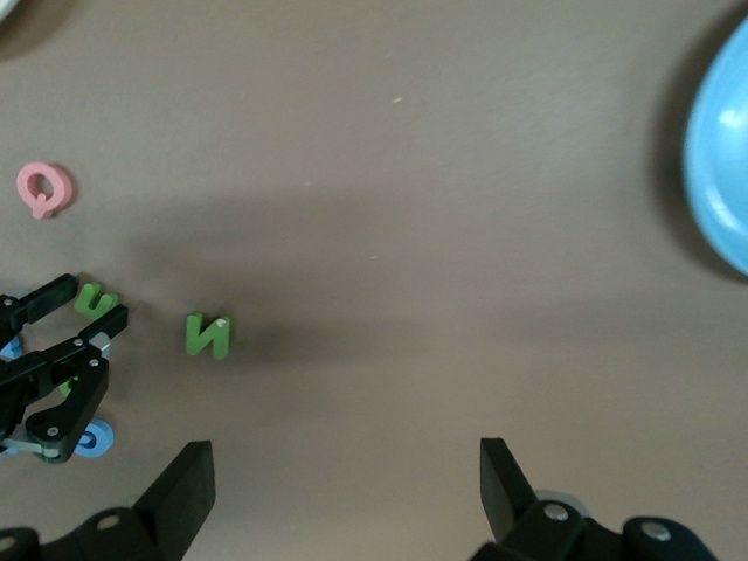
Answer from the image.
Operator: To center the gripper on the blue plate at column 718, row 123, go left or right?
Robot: That's right.
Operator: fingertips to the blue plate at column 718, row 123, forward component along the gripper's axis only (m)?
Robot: Around 0.133 m forward.
